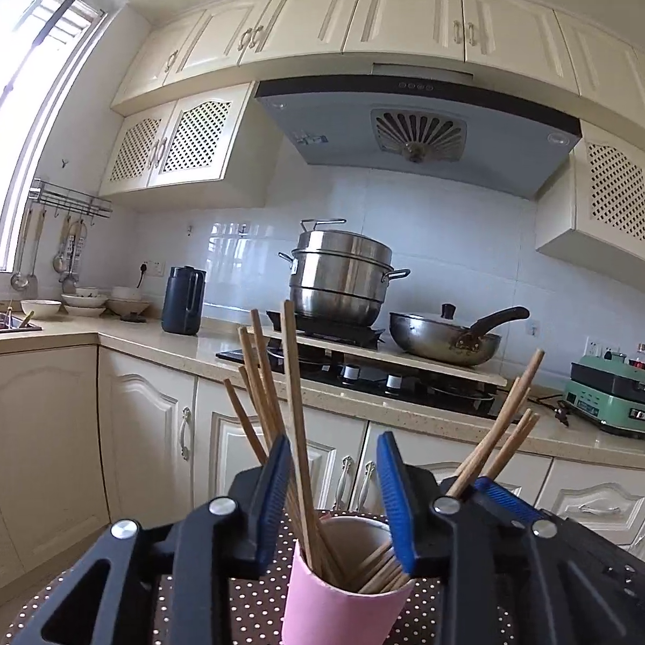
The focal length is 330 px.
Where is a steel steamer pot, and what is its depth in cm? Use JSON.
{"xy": [342, 273], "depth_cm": 82.5}
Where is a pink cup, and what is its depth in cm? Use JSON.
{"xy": [333, 630], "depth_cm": 14.9}
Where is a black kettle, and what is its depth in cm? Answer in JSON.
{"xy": [186, 282], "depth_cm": 101.0}
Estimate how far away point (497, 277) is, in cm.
104.8
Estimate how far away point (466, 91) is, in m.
0.562
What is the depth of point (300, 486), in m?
0.171
